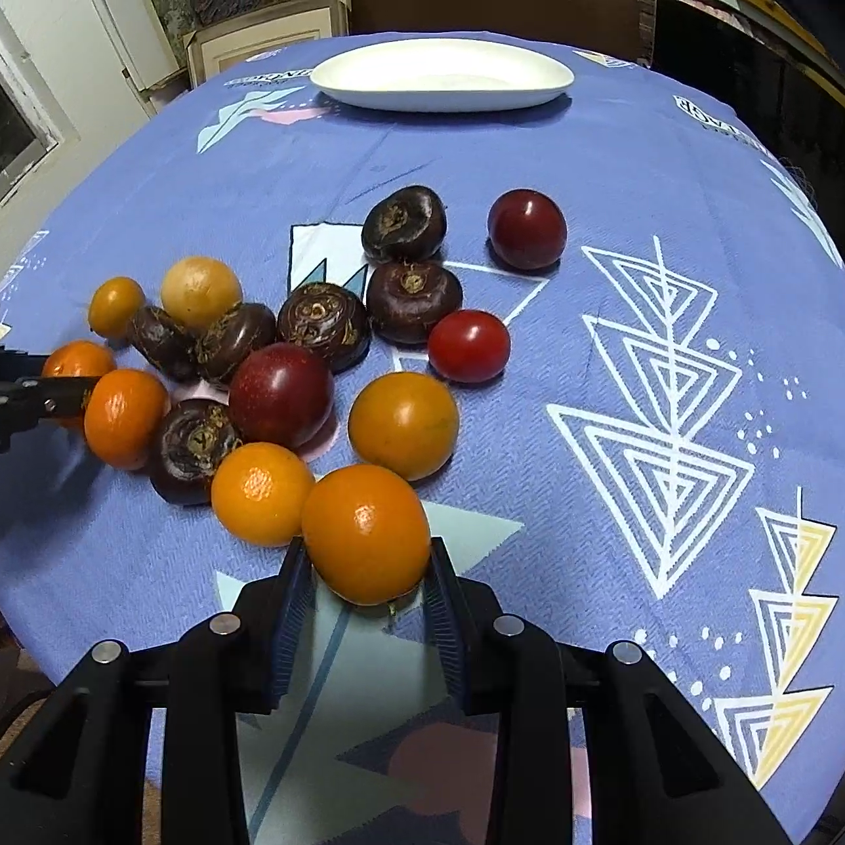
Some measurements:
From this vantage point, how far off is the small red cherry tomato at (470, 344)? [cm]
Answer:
approx. 13.9 centimeters
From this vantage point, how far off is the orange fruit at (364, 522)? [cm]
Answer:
approx. 10.1 centimeters
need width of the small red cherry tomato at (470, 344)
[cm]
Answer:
approx. 3.1 centimeters
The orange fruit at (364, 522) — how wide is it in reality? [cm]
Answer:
approx. 3.4 centimeters
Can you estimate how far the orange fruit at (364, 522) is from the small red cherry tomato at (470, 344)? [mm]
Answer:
approx. 78 millimeters
